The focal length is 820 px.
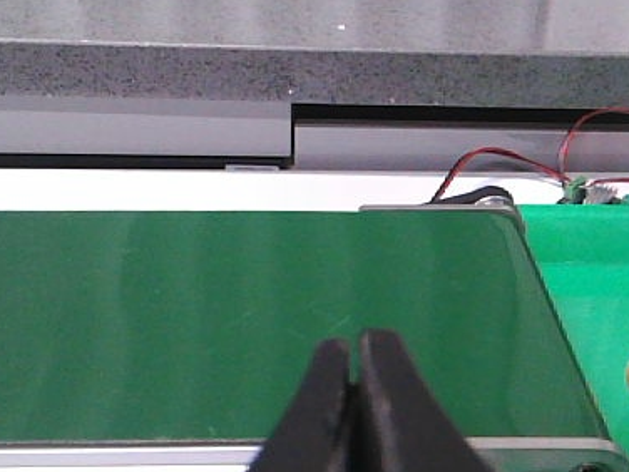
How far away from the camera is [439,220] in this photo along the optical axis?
0.390 metres

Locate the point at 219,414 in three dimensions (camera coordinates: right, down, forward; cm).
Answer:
(-3.1, 5.9, 28.1)

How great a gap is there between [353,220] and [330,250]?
29 millimetres

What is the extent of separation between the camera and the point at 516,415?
278mm

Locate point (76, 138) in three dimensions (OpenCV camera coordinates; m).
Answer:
(-0.167, -0.069, 0.583)

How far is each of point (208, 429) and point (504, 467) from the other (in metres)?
0.096

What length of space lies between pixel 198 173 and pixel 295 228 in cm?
21.6

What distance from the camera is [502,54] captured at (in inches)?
20.90

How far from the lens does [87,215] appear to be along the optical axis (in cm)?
39.4

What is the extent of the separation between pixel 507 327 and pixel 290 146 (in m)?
0.301

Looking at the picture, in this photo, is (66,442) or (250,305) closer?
(66,442)

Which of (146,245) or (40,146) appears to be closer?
(146,245)

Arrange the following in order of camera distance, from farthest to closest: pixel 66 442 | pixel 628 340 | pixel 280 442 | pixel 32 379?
pixel 628 340, pixel 32 379, pixel 66 442, pixel 280 442

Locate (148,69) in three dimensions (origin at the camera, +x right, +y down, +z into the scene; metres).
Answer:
(-0.109, -0.109, 0.540)

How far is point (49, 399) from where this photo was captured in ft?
0.945

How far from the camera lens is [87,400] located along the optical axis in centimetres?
28.7

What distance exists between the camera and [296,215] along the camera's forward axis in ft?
1.290

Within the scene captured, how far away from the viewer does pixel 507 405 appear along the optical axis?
0.282 metres

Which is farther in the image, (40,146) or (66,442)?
(40,146)

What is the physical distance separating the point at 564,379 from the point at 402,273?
8.5cm

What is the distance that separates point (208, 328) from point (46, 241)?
10.2 cm

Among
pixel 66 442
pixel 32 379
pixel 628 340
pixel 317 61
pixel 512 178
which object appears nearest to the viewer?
pixel 66 442

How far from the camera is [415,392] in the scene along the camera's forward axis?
9.5 centimetres
